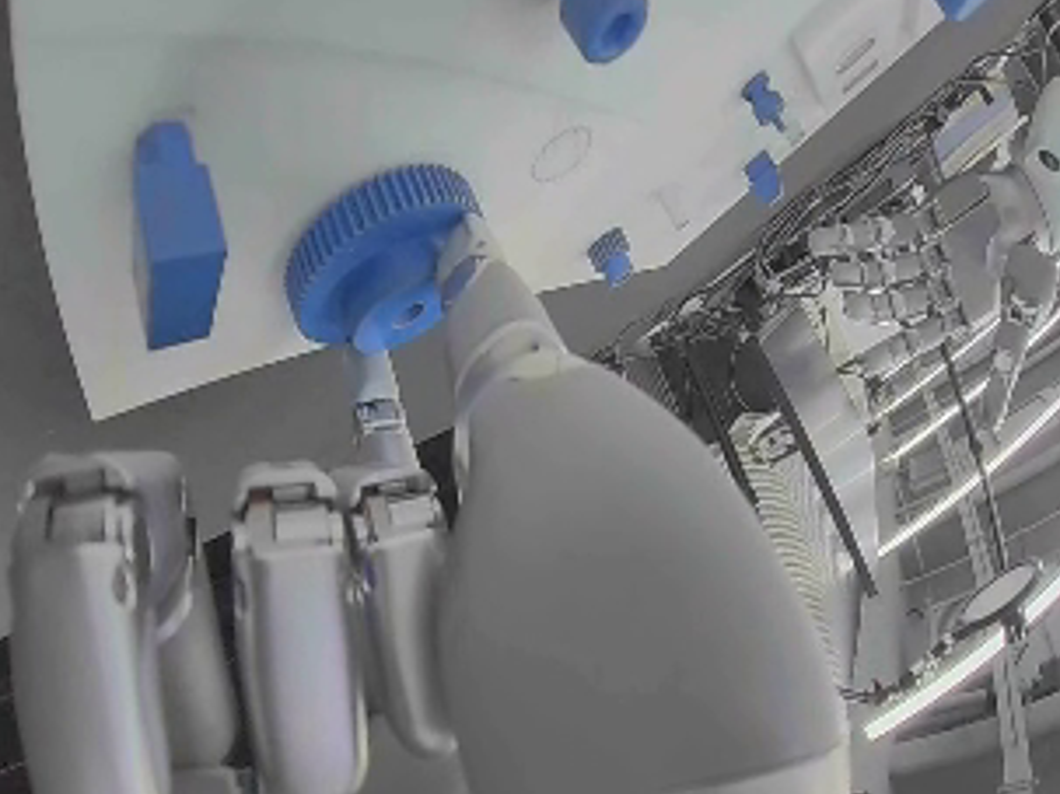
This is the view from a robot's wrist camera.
Moving the small blue block @ (176, 236) toward the blue gear: is that a move to the left or to the right in this view?
(A) left
(B) right
Answer: B
Direction check: does moving the blue cylinder to the blue gear mean going left or right in the image?
(A) left
(B) right
Answer: A
Image question: is the blue cylinder up or down from the blue gear?
(A) up
(B) down
Answer: A
